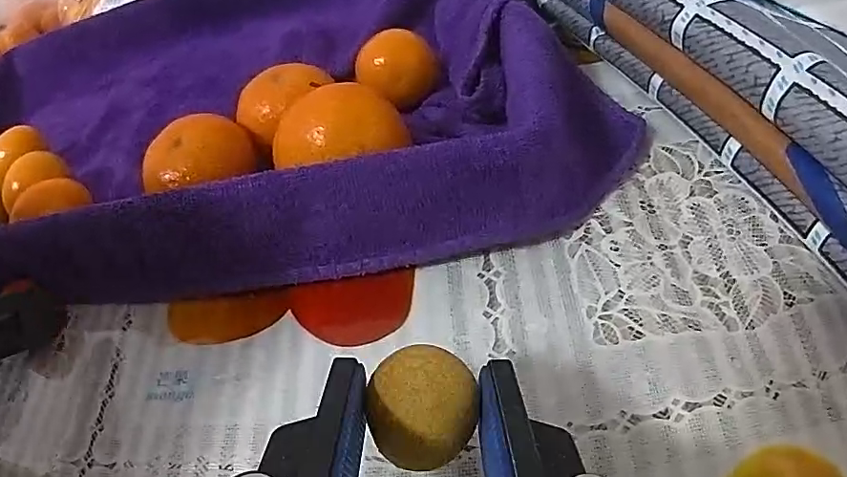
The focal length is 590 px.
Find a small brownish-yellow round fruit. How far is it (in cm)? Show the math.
Position in the image: (423, 398)
Edge pixels: (366, 407), (477, 407)
Apparent size = 477 - 366 = 111 px
Physical size ≈ 2.1 cm
Distance = focal length × physical size / apparent size = 590 × 2.1 / 111 = 11.2 cm
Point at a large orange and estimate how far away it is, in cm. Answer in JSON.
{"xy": [201, 148], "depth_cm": 18.4}
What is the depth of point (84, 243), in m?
0.169
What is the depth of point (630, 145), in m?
0.191
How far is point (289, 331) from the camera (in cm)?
16.8
